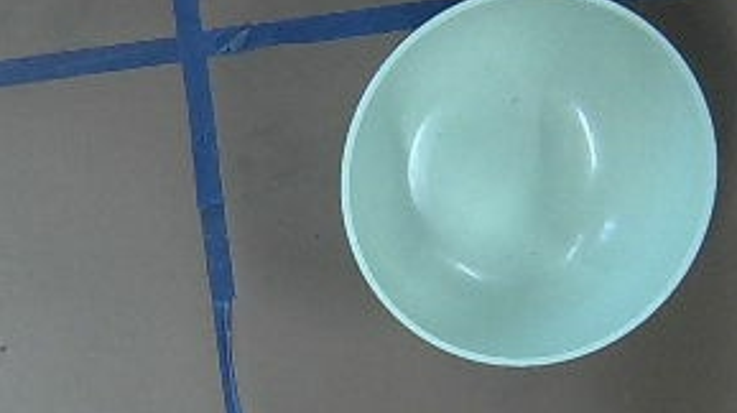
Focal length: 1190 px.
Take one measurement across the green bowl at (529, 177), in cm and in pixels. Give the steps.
Real size ~ 13.4 cm
Edges: (342, 177), (715, 177)
Size in pixels = 715 - 342 = 373 px
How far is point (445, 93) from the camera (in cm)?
46.9
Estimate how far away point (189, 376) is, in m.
0.498
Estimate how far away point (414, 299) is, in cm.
45.3
